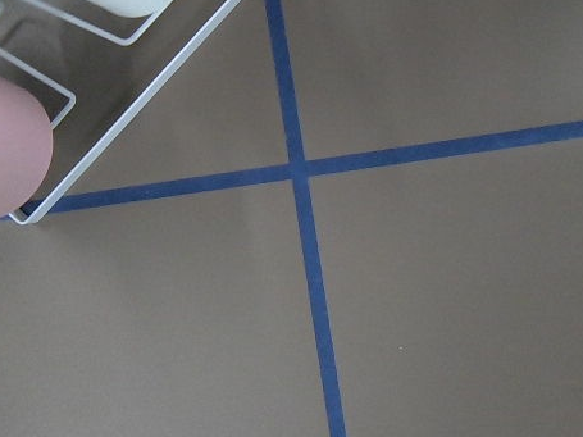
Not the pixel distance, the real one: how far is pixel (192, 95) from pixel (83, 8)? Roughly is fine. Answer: 9 cm
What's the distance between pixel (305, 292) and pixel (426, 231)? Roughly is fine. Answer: 8 cm
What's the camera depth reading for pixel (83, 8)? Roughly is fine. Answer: 36 cm
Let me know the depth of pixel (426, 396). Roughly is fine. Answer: 36 cm
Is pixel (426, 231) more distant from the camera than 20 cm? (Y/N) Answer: Y
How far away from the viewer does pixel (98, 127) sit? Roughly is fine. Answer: 36 cm
